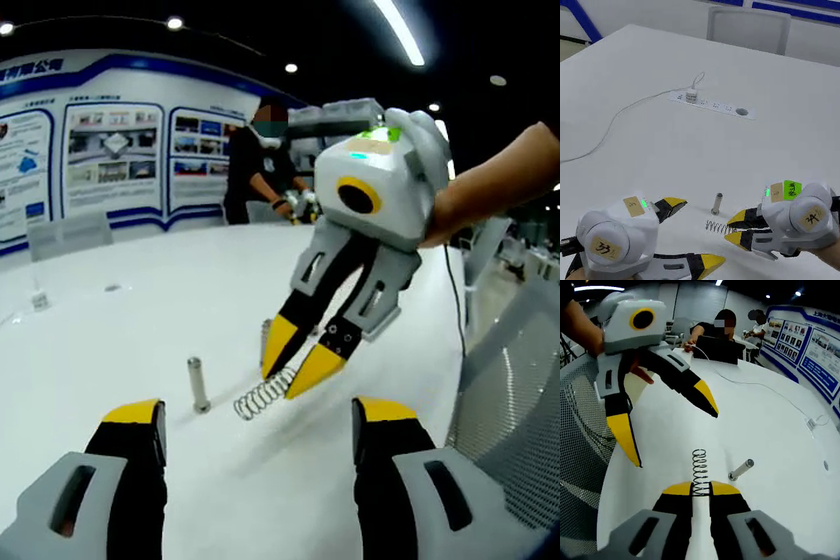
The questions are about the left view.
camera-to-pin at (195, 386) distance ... 0.188 m
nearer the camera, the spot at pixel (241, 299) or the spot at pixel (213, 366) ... the spot at pixel (213, 366)
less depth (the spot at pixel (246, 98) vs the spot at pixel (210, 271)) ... the spot at pixel (210, 271)
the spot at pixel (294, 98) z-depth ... 2.946 m
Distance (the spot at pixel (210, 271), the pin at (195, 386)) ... 0.408 m
